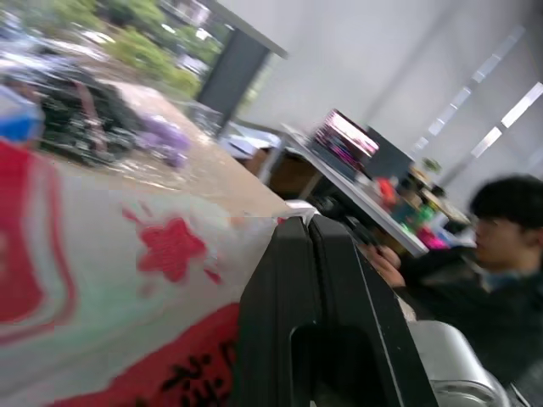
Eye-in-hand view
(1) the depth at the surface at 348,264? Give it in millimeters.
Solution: approximately 70 mm
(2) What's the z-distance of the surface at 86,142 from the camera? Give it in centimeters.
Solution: approximately 40.3 cm
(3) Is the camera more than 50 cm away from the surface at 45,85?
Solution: no
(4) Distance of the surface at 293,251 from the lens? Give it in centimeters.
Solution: approximately 7.4 cm
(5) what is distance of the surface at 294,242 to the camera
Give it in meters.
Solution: approximately 0.076 m
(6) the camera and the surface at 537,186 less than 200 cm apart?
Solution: yes
